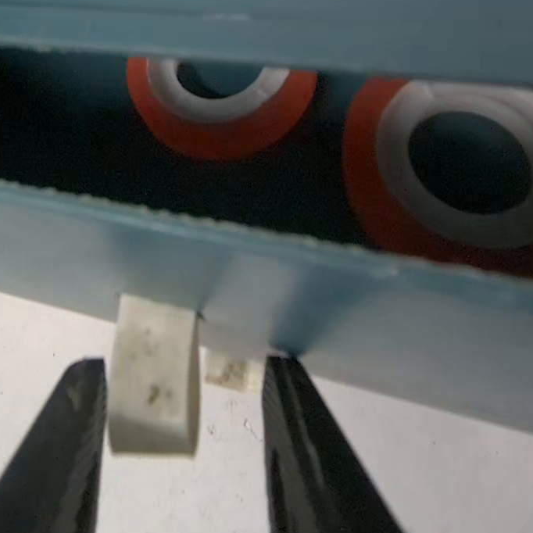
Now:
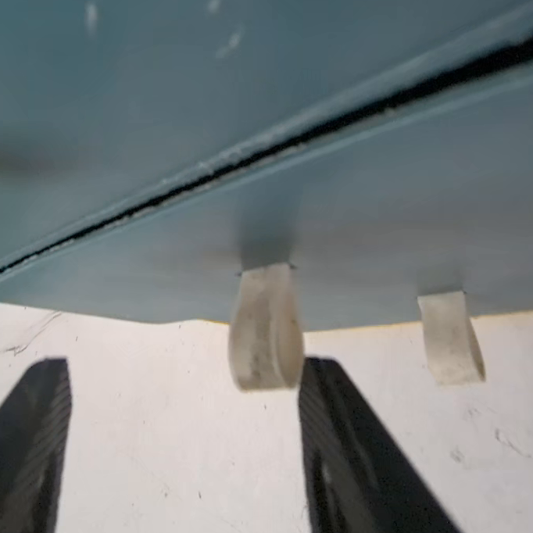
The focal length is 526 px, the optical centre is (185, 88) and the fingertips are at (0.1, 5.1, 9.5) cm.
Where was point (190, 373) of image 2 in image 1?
out of view
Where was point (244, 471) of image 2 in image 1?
[11, 402]
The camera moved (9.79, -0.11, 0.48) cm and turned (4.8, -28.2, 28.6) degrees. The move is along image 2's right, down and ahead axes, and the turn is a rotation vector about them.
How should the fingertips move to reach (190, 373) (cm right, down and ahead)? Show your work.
Match in image 1: out of view, so can't triangulate
Depth by eye ≈ 28.9 cm
Right of the camera ≈ 0.3 cm
Down from the camera ≈ 14.6 cm
Offset = (right, down, depth) - fingertips = (0.3, 14.6, 28.9) - (0.1, 5.1, 9.5) = (0.2, 9.5, 19.4) cm
Would the fingertips close on that exact spot? no
